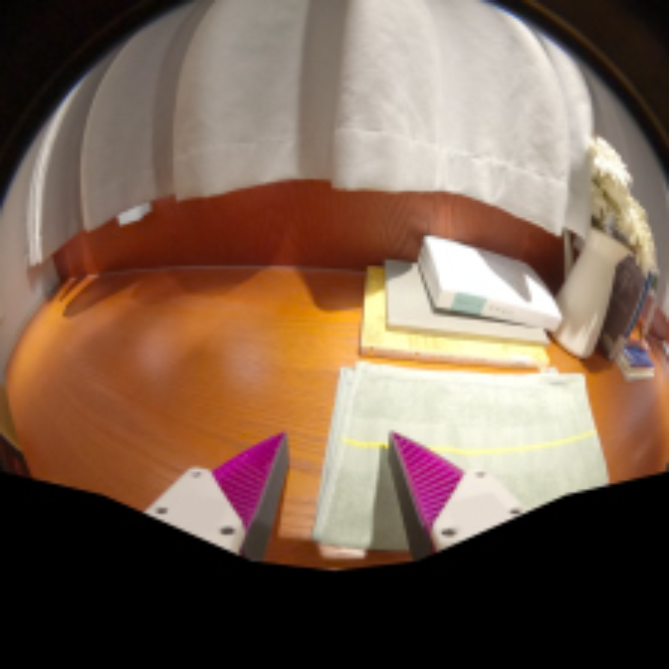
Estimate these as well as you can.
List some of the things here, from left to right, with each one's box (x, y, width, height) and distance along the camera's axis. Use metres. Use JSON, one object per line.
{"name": "light green towel", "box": [314, 361, 295, 189], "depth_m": 0.199}
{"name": "yellow book", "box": [361, 266, 189, 101], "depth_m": 0.305}
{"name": "gray book", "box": [385, 260, 165, 83], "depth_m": 0.329}
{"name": "white book", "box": [418, 236, 143, 96], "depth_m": 0.308}

